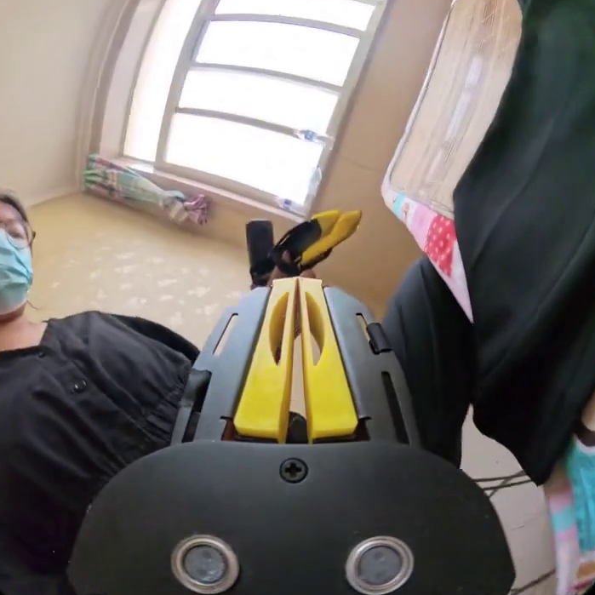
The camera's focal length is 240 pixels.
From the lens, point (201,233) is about 5.9 ft away.
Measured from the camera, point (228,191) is 5.8 ft away.
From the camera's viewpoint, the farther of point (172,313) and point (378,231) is point (378,231).
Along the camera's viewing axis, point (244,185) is 5.7 ft out.
